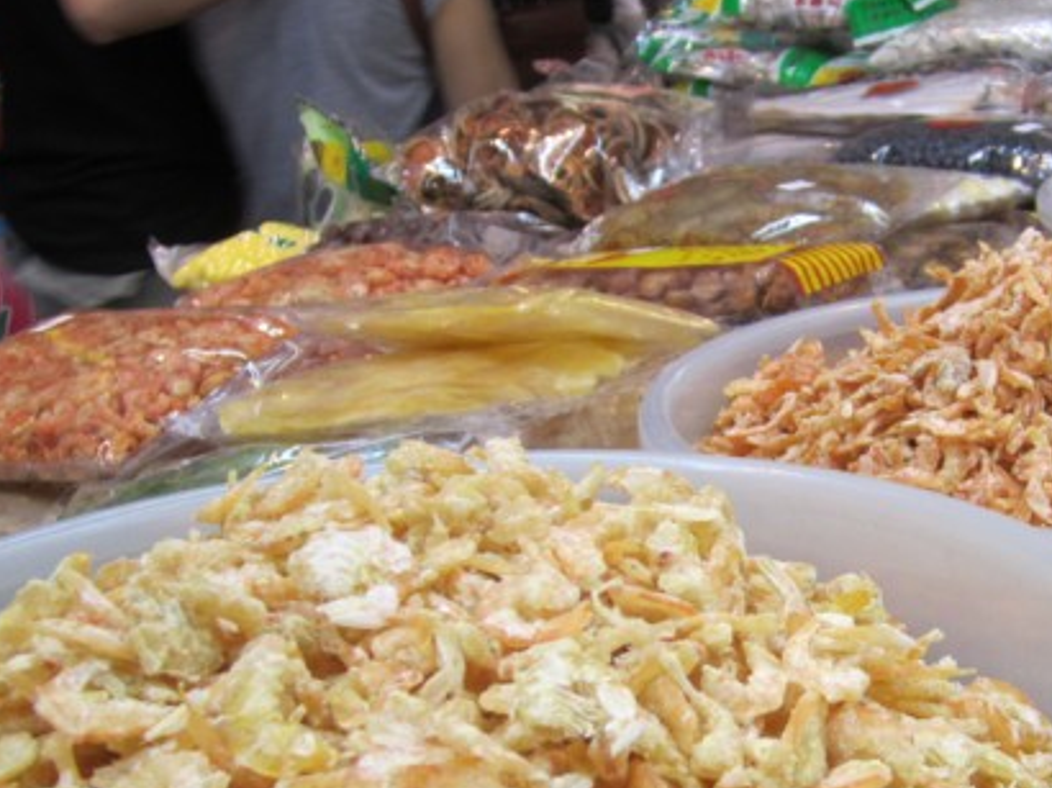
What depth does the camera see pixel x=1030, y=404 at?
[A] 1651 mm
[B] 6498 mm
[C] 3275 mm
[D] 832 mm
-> [D]
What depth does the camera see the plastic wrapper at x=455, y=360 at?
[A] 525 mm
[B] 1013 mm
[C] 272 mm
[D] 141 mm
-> [B]
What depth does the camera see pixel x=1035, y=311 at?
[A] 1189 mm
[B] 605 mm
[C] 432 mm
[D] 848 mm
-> [D]
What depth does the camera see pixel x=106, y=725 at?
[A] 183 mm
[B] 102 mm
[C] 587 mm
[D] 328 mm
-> [C]
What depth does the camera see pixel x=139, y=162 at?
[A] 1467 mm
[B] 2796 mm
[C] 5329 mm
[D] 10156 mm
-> [A]
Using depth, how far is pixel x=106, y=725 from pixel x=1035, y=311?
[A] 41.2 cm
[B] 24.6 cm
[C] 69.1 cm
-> [A]
